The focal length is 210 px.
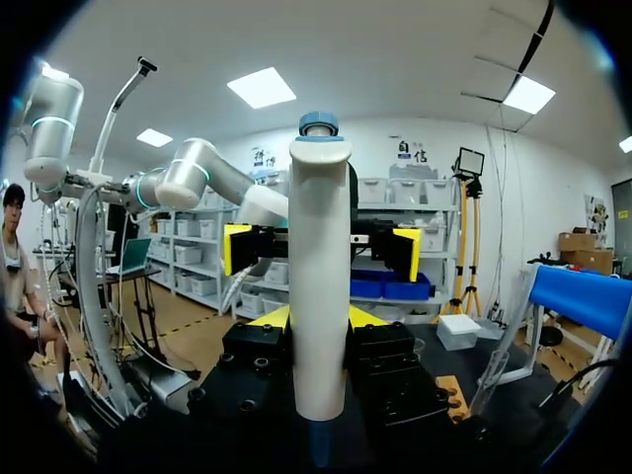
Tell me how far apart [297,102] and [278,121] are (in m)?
0.575

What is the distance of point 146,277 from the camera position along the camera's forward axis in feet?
3.640

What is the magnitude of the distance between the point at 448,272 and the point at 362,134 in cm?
193.7

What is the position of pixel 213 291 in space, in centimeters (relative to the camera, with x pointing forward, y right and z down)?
(272.8, -158.9, 91.1)

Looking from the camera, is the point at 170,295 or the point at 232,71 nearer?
the point at 232,71

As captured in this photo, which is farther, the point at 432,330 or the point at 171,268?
the point at 171,268

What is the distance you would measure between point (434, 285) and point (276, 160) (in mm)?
2488

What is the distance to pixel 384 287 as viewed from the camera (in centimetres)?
173.0

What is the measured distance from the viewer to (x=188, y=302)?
2.490m

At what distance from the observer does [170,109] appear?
190.0 centimetres

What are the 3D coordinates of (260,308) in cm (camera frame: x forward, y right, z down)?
(223.5, -69.8, 90.4)

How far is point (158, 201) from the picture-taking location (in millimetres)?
454

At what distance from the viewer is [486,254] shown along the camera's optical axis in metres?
1.880

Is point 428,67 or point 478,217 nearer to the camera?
point 428,67

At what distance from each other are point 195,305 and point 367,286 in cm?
236.2

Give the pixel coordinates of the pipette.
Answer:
(319, 197)

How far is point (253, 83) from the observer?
5.618ft

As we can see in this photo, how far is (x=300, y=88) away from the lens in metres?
1.885
